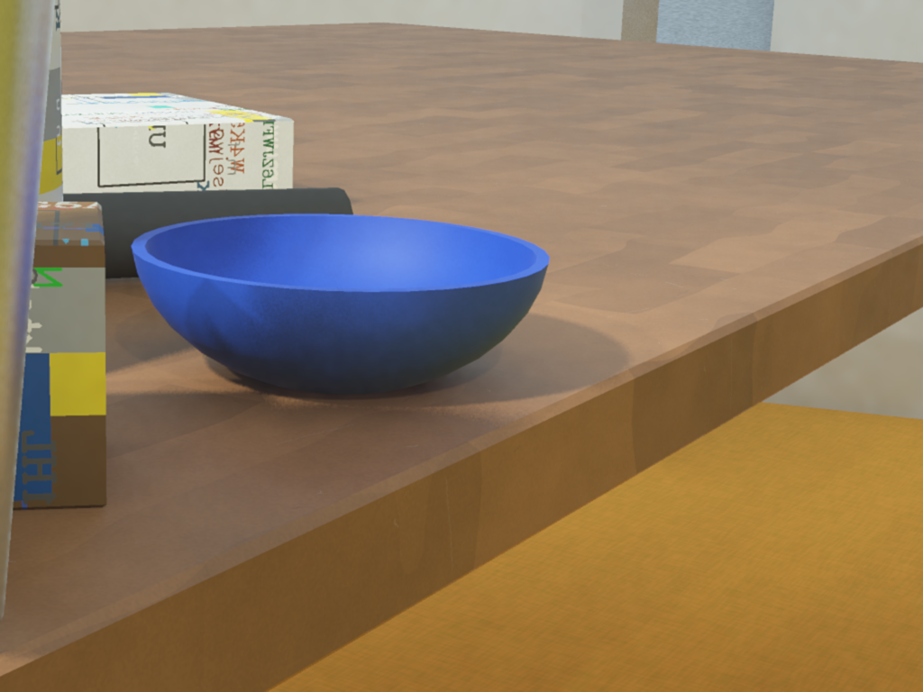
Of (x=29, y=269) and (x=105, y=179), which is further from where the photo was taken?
(x=105, y=179)

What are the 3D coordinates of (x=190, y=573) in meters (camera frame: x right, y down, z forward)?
(-0.044, 0.037, 0.266)

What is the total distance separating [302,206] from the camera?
1.611ft

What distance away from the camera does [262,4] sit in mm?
2962

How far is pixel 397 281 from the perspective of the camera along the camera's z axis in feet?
1.39

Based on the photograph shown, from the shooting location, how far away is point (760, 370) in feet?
1.59

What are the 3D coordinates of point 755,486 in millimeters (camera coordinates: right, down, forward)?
(436, 207, 2435)

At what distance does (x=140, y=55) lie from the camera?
52.74 inches

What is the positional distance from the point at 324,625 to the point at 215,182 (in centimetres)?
29.9

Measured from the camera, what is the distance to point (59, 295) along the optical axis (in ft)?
0.92

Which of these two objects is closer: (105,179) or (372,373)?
(372,373)

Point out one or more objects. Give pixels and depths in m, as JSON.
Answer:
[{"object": "bowl", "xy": [339, 321], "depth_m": 0.341}]

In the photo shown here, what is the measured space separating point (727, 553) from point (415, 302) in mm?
1868

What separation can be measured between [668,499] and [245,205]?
6.315 ft

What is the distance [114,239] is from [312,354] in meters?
0.14

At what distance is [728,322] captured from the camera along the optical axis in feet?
1.52

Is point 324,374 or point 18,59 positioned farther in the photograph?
point 324,374

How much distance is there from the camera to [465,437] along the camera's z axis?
1.127 feet
